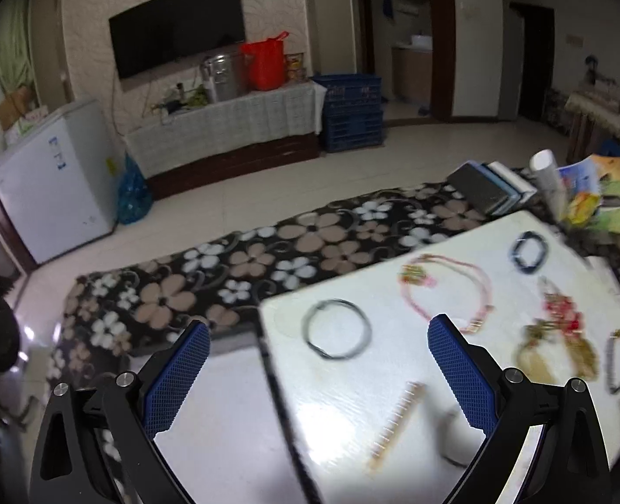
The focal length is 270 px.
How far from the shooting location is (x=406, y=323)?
0.604ft

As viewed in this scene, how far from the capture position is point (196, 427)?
8.41 inches

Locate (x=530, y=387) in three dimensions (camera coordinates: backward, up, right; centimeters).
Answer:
(-5.2, -4.1, 6.6)

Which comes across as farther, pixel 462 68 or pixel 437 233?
pixel 462 68

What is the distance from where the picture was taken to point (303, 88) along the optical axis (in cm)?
129.9

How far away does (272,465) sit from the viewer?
0.185m

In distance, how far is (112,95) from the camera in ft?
4.052

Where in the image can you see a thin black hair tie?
[336, 328]

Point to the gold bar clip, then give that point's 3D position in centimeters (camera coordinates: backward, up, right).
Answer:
(394,427), at (-13.1, -10.5, 4.9)

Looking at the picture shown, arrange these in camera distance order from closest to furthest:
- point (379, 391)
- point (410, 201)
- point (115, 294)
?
point (379, 391) → point (115, 294) → point (410, 201)

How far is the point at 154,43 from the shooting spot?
110.6cm

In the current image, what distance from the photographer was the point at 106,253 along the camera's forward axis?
3.877ft

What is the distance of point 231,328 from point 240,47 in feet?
5.545

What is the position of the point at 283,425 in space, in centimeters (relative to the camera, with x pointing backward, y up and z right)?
(-19.1, -14.5, -2.4)

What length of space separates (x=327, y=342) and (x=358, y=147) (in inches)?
69.40

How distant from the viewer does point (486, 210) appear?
405mm

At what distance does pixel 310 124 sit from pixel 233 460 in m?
1.601

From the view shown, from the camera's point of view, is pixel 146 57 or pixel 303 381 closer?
pixel 303 381

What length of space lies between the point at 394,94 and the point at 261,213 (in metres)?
2.734
